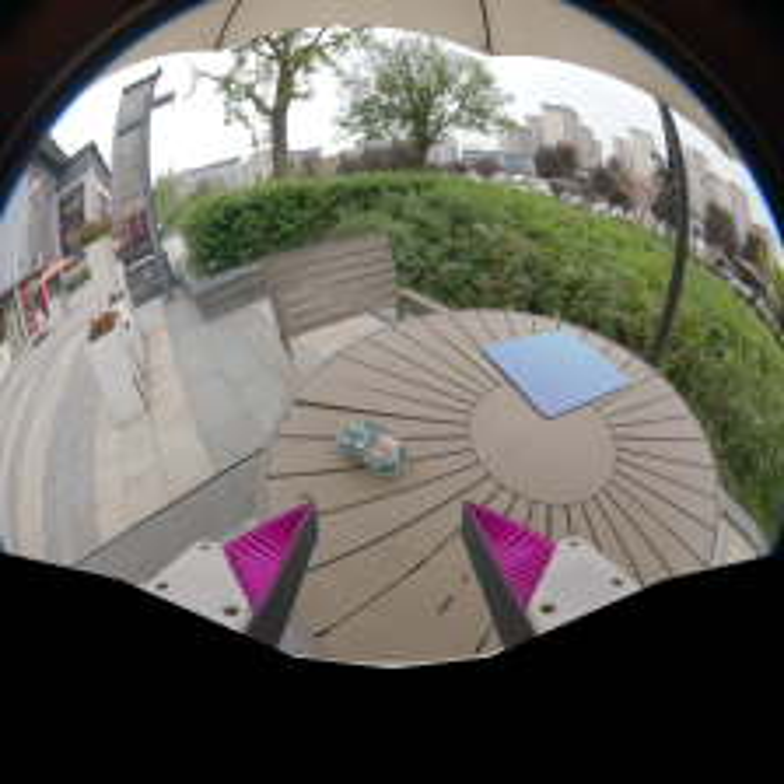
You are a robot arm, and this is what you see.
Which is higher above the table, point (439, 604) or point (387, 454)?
point (387, 454)
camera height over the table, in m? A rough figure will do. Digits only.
0.31
